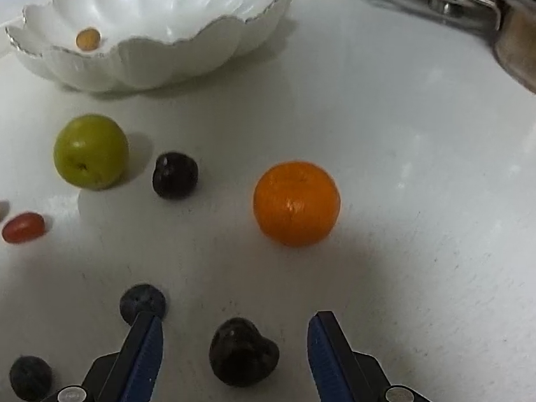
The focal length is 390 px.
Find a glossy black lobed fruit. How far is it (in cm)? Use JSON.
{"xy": [241, 357], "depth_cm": 15.0}
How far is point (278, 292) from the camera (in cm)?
19.2
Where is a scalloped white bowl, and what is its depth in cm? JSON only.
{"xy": [170, 23], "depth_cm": 40.7}
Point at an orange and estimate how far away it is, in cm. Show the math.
Position in the image: (298, 201)
Endpoints: (253, 204), (340, 204)
Span in the image = 340 − 253 = 87 px
Real span ≈ 4.4 cm
Depth = focal length × real span ÷ span in the image = 390 × 4.4 ÷ 87 = 19.7 cm
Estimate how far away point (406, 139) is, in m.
0.263
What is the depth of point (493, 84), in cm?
31.6
